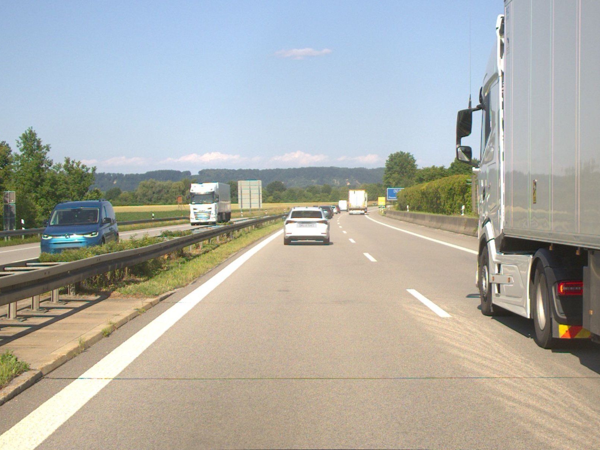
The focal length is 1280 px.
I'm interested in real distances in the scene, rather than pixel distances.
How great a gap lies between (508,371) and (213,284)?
504 inches

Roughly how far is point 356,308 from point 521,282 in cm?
380

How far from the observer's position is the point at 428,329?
601 inches

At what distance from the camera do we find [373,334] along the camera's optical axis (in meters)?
14.7

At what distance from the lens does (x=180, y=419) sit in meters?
8.98

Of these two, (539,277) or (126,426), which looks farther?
(539,277)

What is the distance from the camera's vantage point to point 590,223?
11302 mm

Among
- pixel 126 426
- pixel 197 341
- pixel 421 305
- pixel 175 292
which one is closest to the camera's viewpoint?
pixel 126 426

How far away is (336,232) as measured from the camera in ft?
153

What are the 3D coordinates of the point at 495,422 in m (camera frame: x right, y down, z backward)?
(1.34, 1.35, -8.78)

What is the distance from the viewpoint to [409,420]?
29.0 ft

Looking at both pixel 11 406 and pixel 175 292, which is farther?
pixel 175 292

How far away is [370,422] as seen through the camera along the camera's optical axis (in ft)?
28.9

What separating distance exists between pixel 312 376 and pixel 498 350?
9.14ft

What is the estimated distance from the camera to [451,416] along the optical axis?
9.17 m

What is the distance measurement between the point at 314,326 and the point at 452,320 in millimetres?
2032

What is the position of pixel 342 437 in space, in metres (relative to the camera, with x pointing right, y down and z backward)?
(0.28, 1.37, -8.31)

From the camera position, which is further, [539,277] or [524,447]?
[539,277]

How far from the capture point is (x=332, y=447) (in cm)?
795

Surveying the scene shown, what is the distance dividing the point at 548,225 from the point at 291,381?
3.77m

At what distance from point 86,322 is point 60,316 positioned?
685 mm

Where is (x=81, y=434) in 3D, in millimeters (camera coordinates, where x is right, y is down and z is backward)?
(-1421, 1356, -8397)

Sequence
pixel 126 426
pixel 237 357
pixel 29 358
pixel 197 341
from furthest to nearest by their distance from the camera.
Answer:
pixel 197 341 → pixel 237 357 → pixel 29 358 → pixel 126 426
